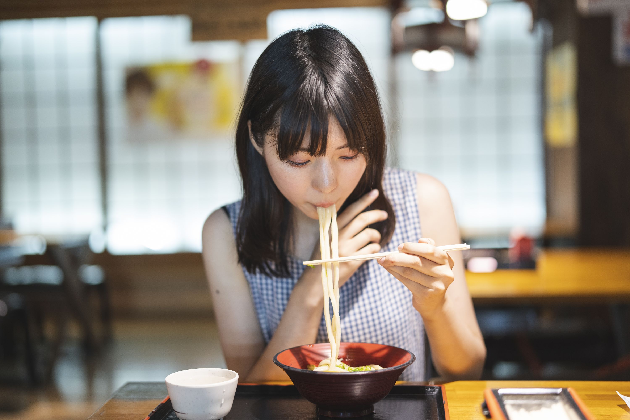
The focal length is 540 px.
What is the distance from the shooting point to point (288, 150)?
102 cm

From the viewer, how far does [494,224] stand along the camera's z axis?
5.72 m

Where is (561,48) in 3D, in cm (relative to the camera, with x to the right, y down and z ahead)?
(232, -152, 505)

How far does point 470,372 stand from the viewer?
1.29m

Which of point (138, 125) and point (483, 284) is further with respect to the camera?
point (138, 125)

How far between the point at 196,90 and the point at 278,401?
17.0 ft

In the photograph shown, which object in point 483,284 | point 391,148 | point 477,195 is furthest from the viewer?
point 477,195

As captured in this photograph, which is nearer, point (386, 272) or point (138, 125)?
point (386, 272)

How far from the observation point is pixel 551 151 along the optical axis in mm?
5469

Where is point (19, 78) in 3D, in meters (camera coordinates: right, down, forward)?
(-3.34, -1.49, 6.08)

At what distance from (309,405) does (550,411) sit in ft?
1.37

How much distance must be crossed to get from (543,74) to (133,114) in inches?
171

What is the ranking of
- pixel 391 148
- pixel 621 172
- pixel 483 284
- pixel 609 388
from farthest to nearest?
1. pixel 621 172
2. pixel 483 284
3. pixel 391 148
4. pixel 609 388

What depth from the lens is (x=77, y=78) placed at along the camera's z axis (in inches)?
235

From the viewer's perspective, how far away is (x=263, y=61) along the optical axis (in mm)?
1106

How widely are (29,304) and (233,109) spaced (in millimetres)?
2733

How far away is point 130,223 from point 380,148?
525 cm

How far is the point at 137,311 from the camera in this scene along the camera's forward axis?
226 inches

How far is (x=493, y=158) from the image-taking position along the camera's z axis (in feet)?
18.8

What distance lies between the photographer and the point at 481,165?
5754 mm

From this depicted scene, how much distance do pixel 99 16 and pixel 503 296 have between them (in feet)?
17.5

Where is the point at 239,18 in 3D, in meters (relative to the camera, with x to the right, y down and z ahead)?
(-0.78, -1.98, 5.57)

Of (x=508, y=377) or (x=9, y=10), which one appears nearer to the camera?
(x=508, y=377)
